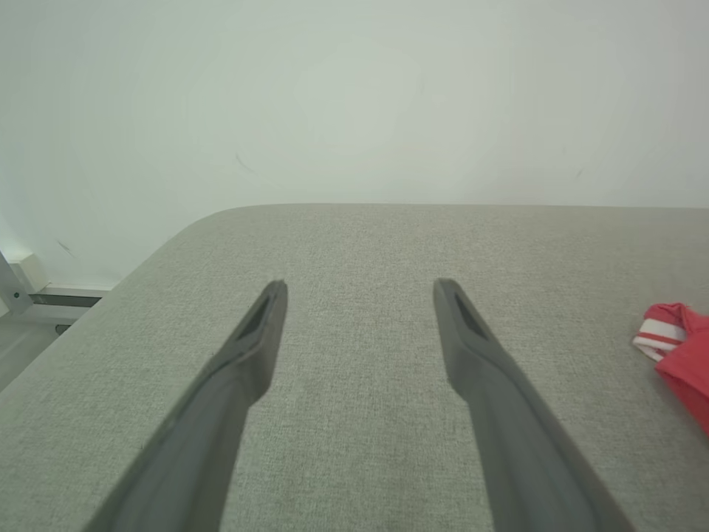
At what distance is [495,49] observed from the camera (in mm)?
527

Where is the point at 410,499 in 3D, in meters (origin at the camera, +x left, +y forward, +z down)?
(-0.028, 0.173, 0.117)

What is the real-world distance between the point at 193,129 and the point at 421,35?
0.409 meters

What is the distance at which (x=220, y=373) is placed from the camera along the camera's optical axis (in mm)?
74

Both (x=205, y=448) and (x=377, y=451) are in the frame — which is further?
(x=377, y=451)

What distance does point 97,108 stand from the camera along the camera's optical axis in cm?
64.7

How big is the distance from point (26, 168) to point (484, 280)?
36.26 inches

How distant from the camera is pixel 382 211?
450 millimetres

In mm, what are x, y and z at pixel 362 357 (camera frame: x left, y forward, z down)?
(-6, 243, 62)

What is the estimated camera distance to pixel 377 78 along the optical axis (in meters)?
0.565

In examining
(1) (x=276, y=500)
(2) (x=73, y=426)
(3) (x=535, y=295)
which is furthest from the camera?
(3) (x=535, y=295)

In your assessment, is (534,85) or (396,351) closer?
(396,351)

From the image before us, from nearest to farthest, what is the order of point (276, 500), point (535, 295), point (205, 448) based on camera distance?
point (205, 448) → point (276, 500) → point (535, 295)

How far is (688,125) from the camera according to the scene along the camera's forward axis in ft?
1.769

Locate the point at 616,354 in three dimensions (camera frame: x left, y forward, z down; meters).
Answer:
(-0.171, 0.227, 0.057)

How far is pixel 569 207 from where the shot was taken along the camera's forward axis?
43.3 centimetres

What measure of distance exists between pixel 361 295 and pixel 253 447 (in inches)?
5.57

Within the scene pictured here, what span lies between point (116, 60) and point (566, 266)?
0.739 metres

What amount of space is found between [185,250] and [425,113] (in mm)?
415

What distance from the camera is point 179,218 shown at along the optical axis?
73.4 cm

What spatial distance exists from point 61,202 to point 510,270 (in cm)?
89.2

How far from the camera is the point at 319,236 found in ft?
1.314

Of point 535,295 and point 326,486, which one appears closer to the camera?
point 326,486
